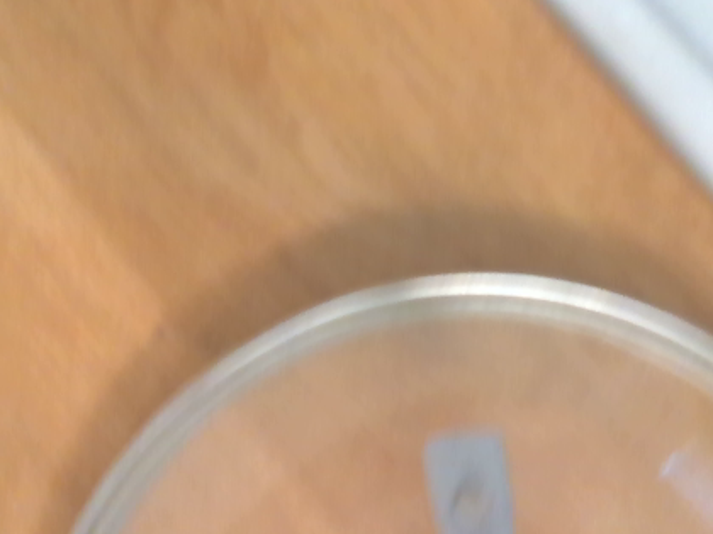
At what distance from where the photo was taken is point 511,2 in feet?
0.688

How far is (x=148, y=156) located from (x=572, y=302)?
0.293 ft

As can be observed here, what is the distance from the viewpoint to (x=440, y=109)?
208 millimetres

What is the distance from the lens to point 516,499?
0.203 metres

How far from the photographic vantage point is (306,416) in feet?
0.664

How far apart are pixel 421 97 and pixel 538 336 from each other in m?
0.054

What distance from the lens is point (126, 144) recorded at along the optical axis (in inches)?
8.12

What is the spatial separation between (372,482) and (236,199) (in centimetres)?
6.2

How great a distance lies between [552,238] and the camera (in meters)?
0.208

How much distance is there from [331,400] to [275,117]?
0.058 metres

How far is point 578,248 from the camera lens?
8.18 inches

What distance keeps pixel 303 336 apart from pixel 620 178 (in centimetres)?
7.2

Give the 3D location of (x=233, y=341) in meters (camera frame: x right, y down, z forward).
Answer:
(-0.024, 0.015, 0.204)

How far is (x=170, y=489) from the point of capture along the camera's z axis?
0.200 metres

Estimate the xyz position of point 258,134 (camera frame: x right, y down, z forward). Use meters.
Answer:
(-0.020, -0.027, 0.208)

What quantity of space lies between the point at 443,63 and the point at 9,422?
110 mm

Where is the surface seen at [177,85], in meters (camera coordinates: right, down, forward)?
(-0.036, -0.037, 0.208)

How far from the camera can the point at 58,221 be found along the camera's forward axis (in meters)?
0.204
